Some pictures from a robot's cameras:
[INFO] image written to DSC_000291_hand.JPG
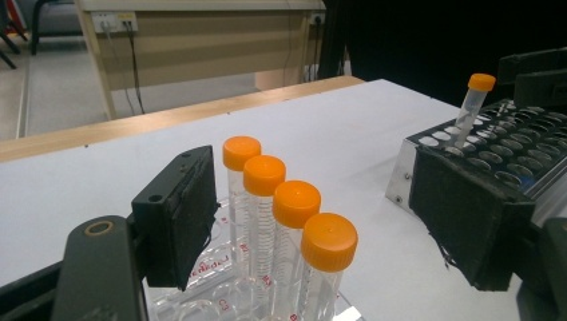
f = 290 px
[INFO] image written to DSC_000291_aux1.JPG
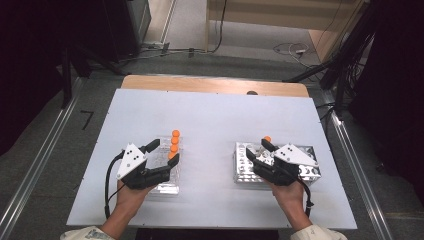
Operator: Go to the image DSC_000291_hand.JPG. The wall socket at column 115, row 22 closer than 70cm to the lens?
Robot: no
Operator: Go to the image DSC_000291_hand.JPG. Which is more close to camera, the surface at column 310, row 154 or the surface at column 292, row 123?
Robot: surface at column 310, row 154
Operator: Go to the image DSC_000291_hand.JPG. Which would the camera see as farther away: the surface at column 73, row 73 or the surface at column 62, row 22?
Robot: surface at column 62, row 22
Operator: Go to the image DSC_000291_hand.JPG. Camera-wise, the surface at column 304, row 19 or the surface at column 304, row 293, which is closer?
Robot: surface at column 304, row 293
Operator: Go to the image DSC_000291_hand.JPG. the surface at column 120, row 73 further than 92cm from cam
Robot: yes
